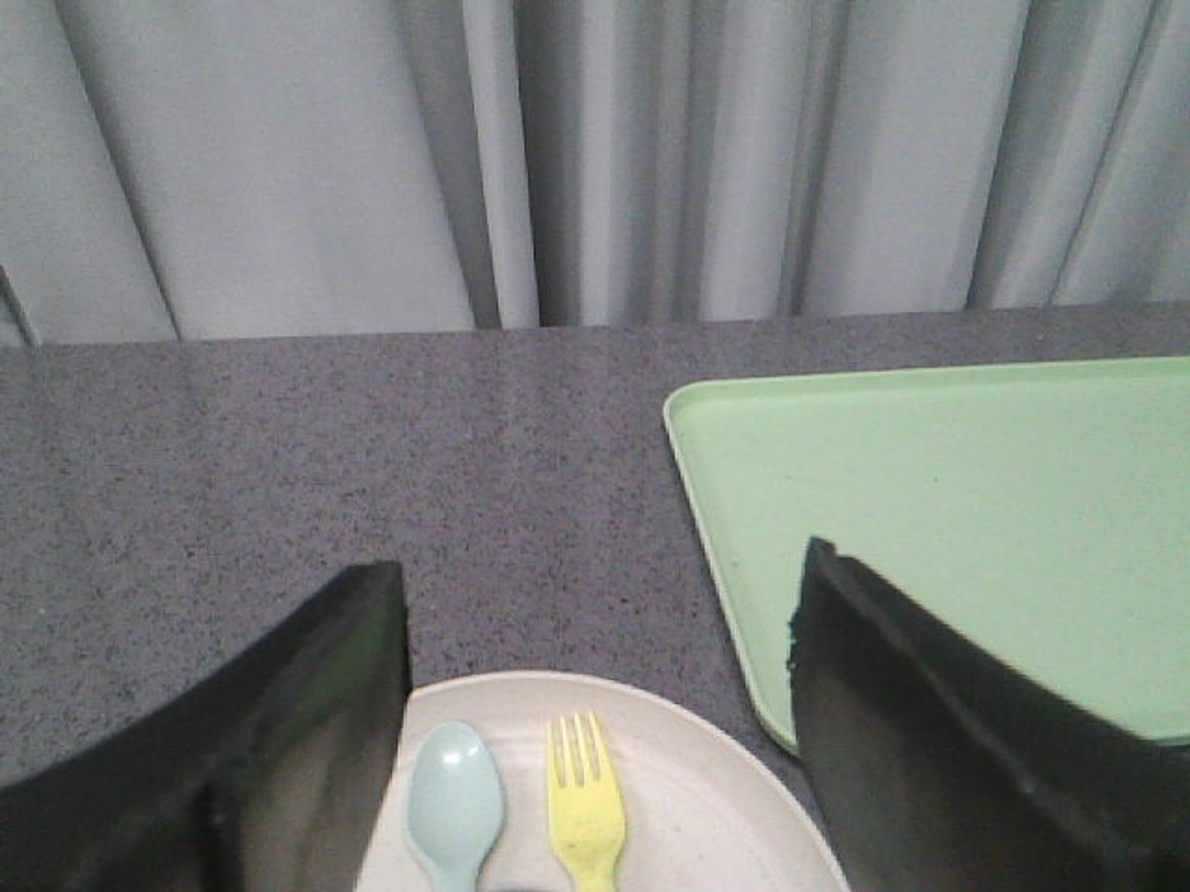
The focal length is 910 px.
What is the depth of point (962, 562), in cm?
42.3
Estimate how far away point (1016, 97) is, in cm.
60.2
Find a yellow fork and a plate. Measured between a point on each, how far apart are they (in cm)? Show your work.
Yellow fork: pixel (584, 790), depth ≈ 32.0 cm
Plate: pixel (716, 826), depth ≈ 31.1 cm
Gap across the image ≈ 4.6 cm
Depth gap = 32.0 − 31.1 = 0.9 cm
Straight-line distance = √(gap across the image² + depth gap²) = √(4.6² + 0.9²) = 4.7 cm
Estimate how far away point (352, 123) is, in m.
0.548
